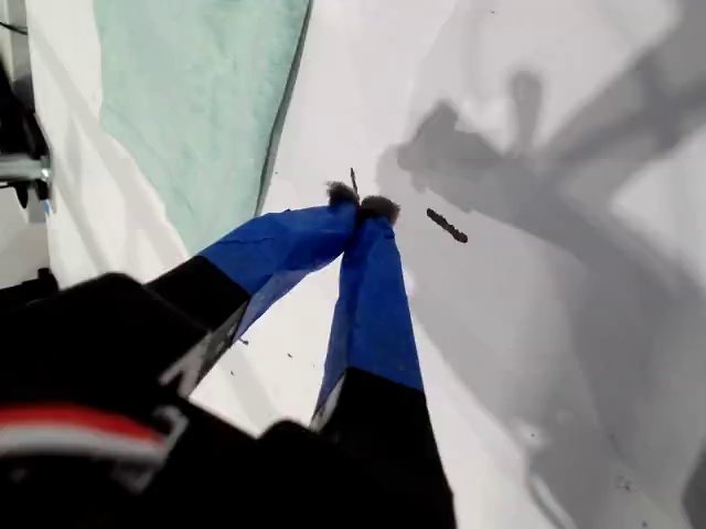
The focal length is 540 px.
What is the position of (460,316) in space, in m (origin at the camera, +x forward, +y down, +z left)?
(0.164, 0.016, -0.034)

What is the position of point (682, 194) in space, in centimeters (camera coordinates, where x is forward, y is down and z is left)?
(10.8, -1.4, -6.6)

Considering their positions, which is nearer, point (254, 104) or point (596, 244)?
point (596, 244)

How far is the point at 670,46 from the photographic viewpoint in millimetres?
103

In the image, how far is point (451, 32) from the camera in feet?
0.460

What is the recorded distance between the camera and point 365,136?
0.176m

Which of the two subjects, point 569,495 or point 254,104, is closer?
point 569,495

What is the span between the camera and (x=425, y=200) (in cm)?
16.2

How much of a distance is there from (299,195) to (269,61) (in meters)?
0.051

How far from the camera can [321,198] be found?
20.3cm

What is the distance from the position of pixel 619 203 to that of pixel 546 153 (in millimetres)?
20

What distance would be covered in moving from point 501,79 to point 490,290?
5.6 centimetres

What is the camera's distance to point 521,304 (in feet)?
0.477

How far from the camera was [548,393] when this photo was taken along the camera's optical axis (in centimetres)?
14.7

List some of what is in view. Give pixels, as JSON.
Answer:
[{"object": "fine knit texture", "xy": [189, 99]}]

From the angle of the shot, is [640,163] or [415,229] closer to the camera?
[640,163]

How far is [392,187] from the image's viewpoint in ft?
0.564

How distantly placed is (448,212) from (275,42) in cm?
9.3
